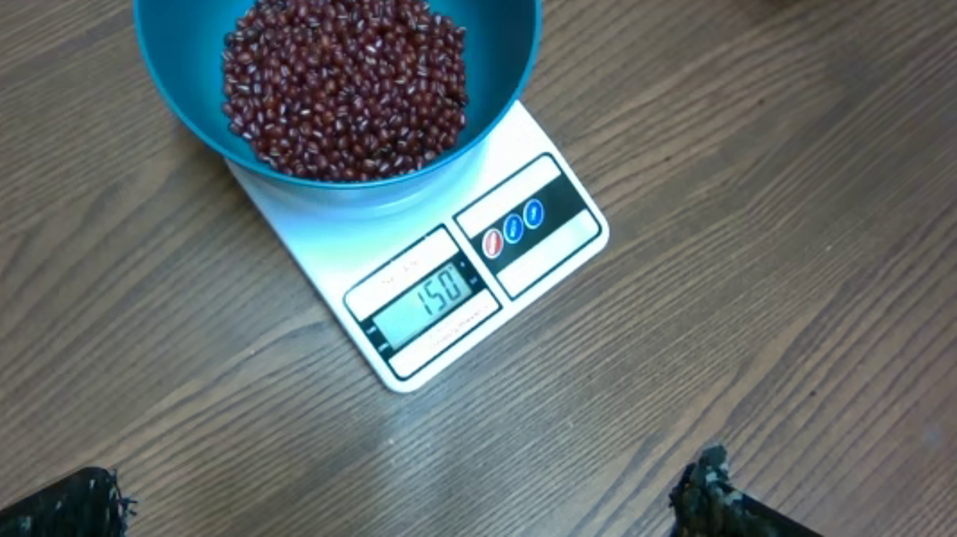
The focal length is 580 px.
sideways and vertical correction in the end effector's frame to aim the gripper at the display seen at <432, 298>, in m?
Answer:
0.014 meters to the right and 0.062 meters down.
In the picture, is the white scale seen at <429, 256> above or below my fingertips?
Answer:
Above.
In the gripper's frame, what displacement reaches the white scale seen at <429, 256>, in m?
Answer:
0.013 meters to the right, 0.043 meters down and 0.213 meters forward.
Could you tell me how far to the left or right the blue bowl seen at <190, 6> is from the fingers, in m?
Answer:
0.097 meters to the left.
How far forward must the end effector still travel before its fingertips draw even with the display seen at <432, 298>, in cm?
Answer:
~20.3 centimeters.
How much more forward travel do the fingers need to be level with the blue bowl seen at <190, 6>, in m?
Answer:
~0.223 meters.
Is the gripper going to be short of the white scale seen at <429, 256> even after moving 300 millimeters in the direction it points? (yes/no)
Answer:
No.
